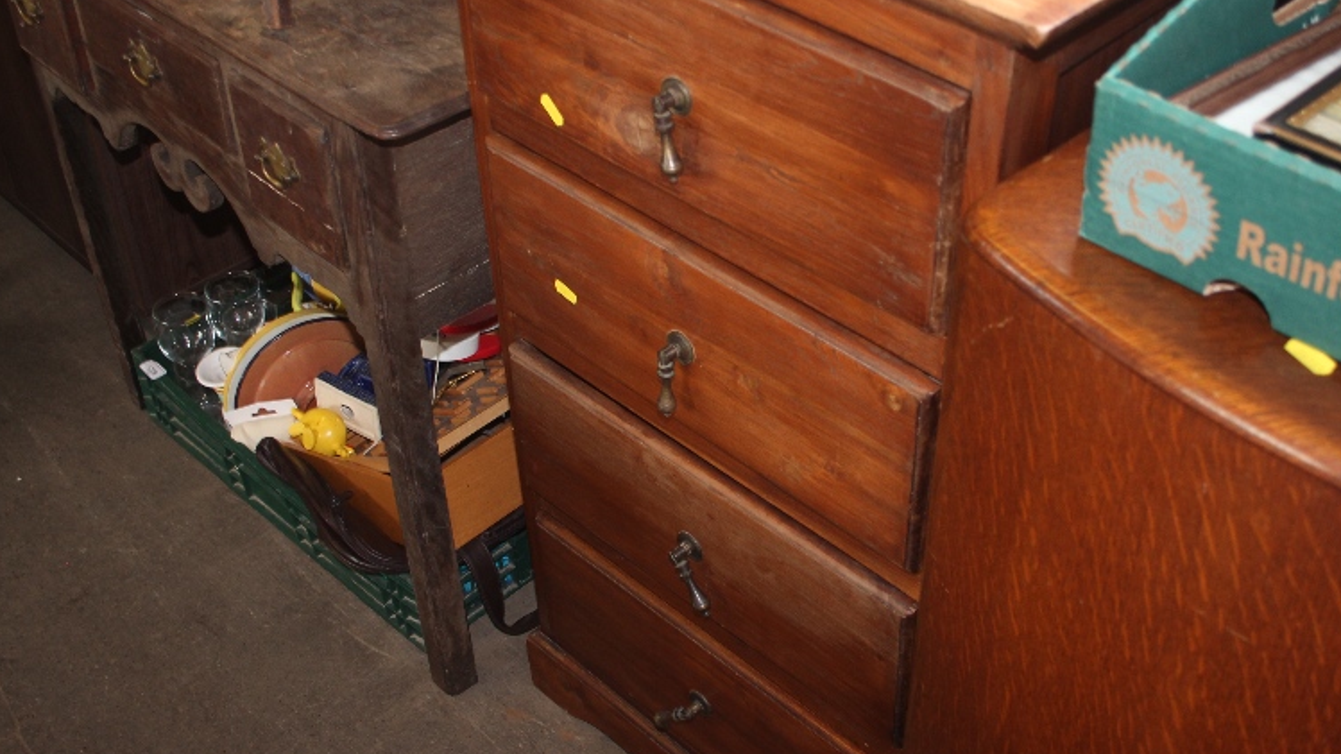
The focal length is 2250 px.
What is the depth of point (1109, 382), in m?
1.508
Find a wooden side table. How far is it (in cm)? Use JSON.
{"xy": [262, 104], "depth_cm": 215.8}
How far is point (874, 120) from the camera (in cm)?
168.7
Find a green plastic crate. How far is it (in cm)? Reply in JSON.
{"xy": [292, 505], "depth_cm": 264.5}
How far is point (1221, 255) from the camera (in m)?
1.489
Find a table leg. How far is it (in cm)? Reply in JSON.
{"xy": [394, 342], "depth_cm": 221.3}
